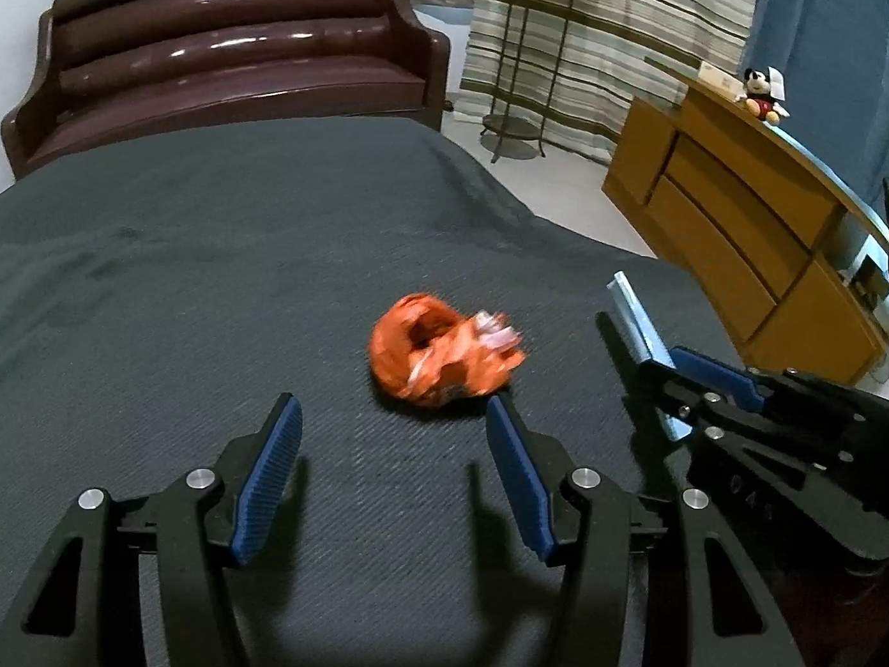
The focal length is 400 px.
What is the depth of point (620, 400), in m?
0.165
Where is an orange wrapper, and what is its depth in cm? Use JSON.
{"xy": [432, 356], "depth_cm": 14.4}
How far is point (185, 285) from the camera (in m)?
0.195
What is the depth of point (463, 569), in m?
0.114
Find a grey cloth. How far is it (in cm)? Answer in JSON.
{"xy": [119, 316], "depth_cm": 17.5}
